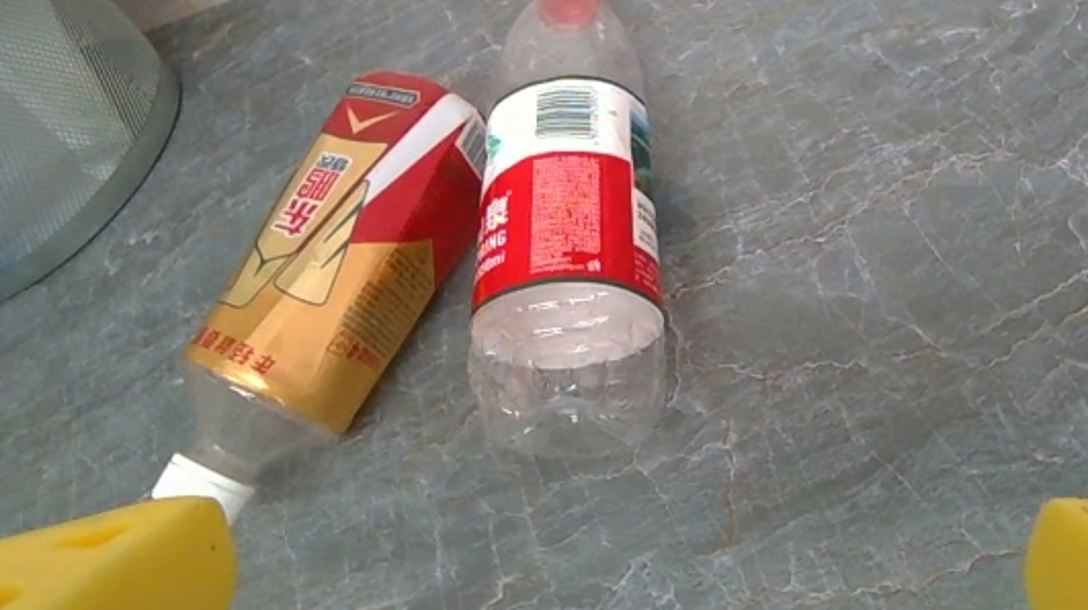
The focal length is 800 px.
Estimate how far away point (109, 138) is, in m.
0.462
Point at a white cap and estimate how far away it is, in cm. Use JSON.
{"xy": [183, 477], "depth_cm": 27.3}
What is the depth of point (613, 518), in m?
0.259
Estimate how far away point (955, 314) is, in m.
0.256
